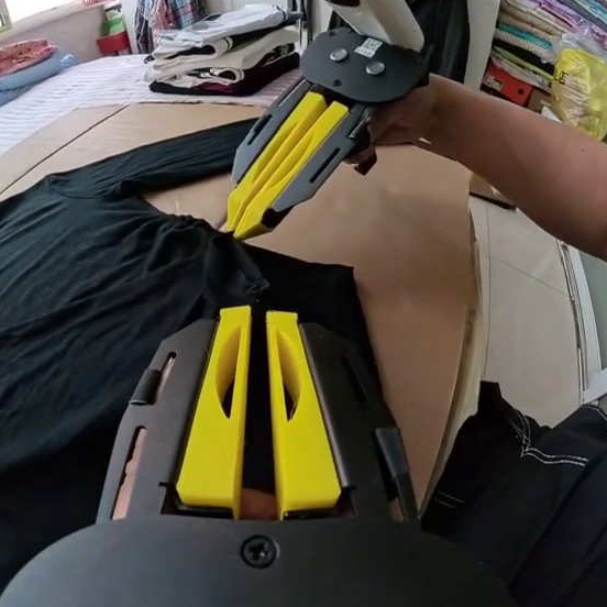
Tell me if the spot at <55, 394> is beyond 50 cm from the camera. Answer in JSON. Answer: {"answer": false}
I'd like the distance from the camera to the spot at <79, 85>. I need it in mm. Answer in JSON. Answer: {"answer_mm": 1035}
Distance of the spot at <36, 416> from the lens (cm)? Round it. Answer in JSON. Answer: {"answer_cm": 20}
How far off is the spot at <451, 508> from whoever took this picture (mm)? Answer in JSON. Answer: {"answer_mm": 233}
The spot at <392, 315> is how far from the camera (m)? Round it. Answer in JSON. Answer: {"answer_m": 0.31}
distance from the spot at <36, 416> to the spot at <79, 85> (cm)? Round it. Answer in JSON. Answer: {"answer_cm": 167}
